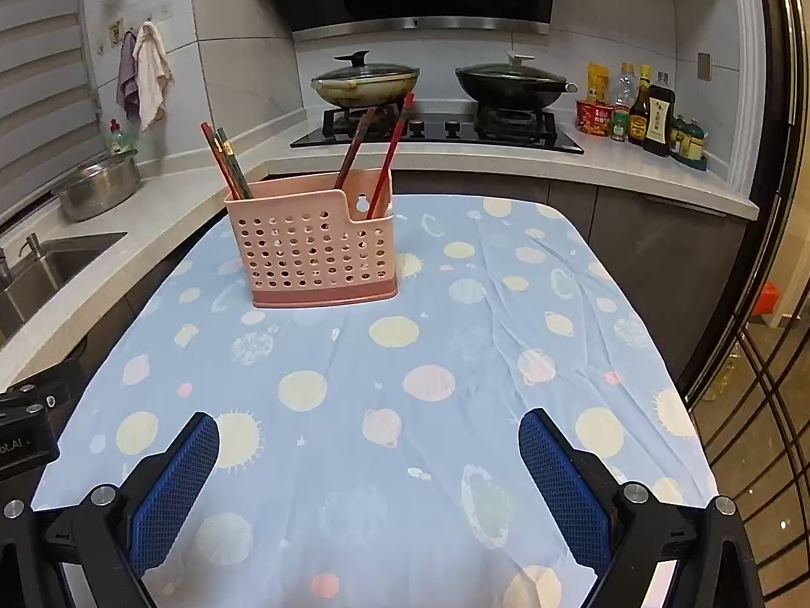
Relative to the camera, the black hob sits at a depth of 88.4 centimetres.
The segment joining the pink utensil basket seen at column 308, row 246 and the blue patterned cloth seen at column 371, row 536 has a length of 29.7 centimetres.
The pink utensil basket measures 17.8 centimetres across.
